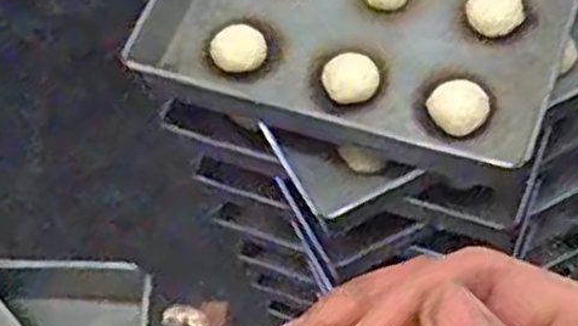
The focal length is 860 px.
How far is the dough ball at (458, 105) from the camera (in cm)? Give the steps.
Edges: (424, 109), (492, 109)
Actual size ≈ 6.8 cm
Size in the image = 492 - 424 = 68 px
Depth = focal length · actual size / size in the image = 860 · 6.8 / 68 = 86.0 cm
